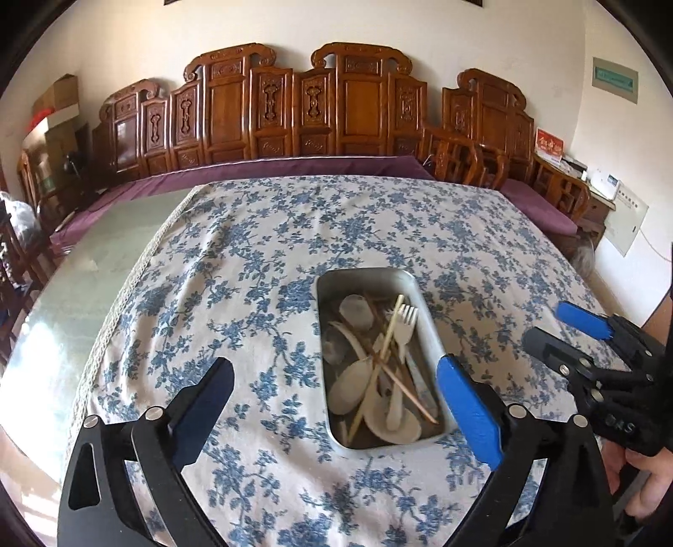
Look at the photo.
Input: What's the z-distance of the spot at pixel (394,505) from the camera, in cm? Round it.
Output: 17 cm
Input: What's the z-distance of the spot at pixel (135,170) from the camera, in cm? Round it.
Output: 110 cm
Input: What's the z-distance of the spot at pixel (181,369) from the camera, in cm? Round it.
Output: 26 cm
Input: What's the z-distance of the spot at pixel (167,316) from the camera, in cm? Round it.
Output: 31 cm
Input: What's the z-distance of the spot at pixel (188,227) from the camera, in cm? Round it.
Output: 49 cm
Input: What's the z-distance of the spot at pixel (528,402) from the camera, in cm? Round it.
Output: 24 cm
